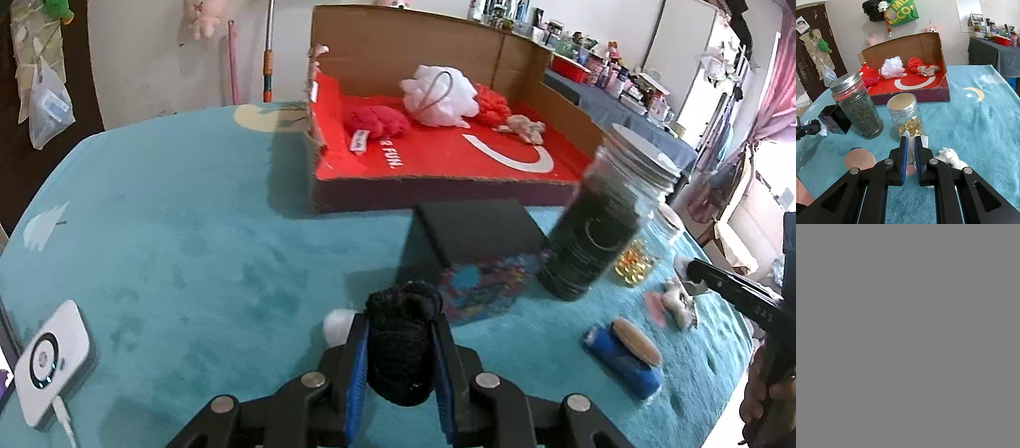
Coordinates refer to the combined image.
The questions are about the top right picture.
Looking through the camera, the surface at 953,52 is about 109.4 centimeters away.
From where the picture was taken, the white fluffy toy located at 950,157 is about 13.4 centimeters away.
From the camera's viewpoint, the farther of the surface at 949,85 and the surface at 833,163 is the surface at 949,85.
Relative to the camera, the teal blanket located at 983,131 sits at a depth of 16.1 centimeters.
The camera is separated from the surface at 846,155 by 16.2 centimeters.
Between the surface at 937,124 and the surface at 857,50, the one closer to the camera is the surface at 937,124.
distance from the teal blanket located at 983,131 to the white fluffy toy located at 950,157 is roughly 8.3 centimeters
